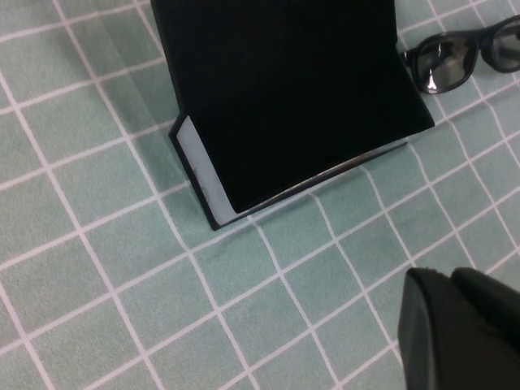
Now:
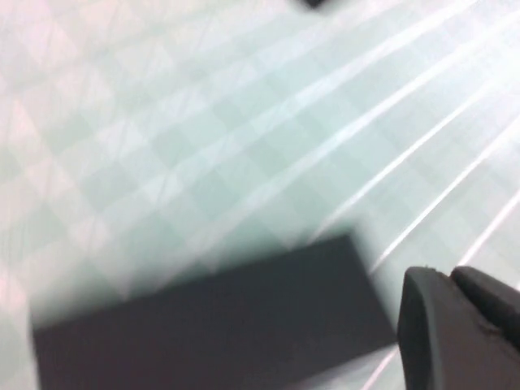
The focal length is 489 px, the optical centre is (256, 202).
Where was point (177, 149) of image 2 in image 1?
out of view
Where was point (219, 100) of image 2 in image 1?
out of view
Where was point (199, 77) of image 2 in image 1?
out of view
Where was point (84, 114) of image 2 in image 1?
out of view
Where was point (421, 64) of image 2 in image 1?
out of view
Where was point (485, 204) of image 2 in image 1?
out of view
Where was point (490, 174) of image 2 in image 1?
out of view
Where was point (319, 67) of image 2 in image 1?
out of view
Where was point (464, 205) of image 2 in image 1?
out of view
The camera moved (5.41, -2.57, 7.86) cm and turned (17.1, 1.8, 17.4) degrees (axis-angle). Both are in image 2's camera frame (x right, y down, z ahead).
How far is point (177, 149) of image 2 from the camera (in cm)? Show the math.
Match in image 1: out of view, so can't triangulate
Depth by eye ≈ 32.6 cm
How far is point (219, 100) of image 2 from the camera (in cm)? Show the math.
Match in image 1: out of view, so can't triangulate
Depth by eye ≈ 35.7 cm
